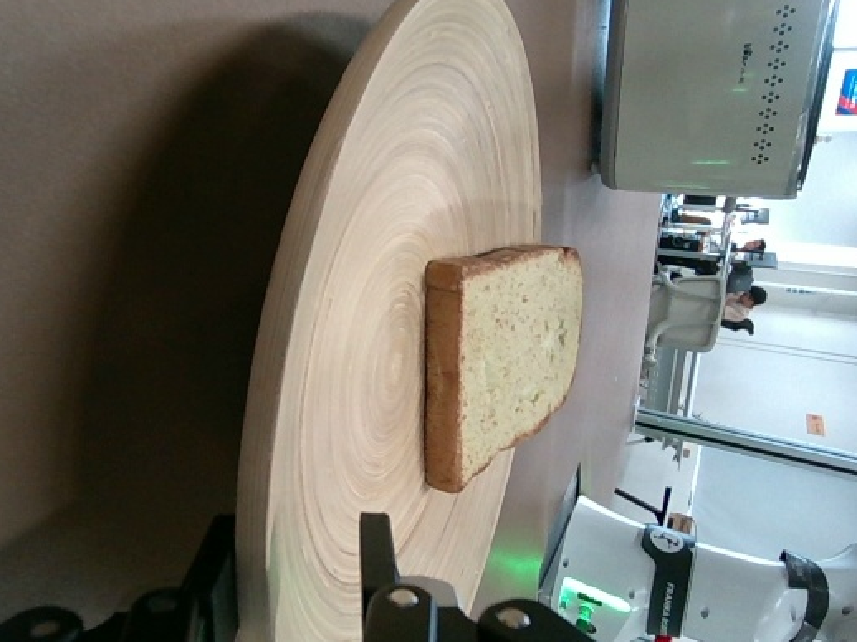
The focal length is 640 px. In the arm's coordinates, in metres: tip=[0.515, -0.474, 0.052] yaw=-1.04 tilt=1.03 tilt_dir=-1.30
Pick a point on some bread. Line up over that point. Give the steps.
Bread: pixel (507, 305)
Spot straight below the gripper: (175, 497)
Error right in the image ≈ 0.168 m
Error up in the image ≈ 0.018 m
Image right, in the arm's axes = (cos(yaw), sin(yaw)) = (cos(-1.04), sin(-1.04)) = (0.506, -0.862)
Image up, in the arm's axes = (-sin(yaw), cos(yaw)) = (0.862, 0.506)
Move = error right × image right + error up × image up = 0.168 × (0.506, -0.862) + 0.018 × (0.862, 0.506) = (0.101, -0.136) m
Target = tip + move = (0.515, -0.474) + (0.101, -0.136) = (0.616, -0.610) m
Length of the move = √(0.101² + (-0.136)²) = 0.169 m
Lined up before the move (within 0.02 m)? 0.169 ≥ 0.02, so no
